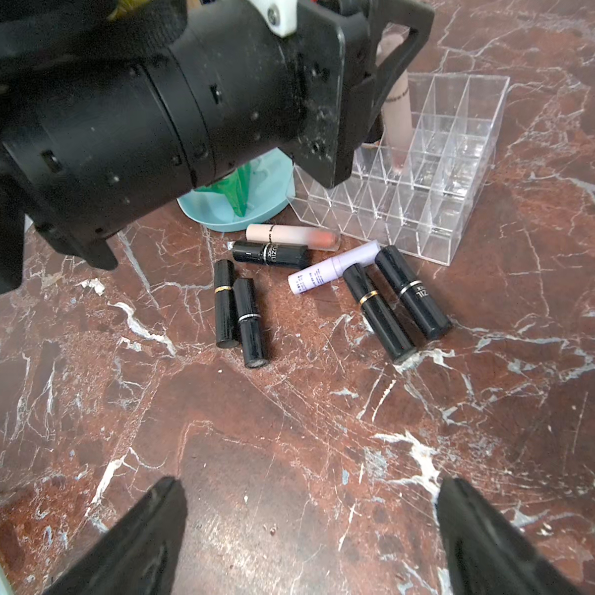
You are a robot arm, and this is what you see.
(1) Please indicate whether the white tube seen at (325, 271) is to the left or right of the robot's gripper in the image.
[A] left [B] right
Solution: [B] right
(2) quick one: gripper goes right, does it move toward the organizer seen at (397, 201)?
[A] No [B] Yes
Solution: [B] Yes
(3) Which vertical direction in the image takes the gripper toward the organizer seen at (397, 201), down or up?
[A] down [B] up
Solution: [B] up
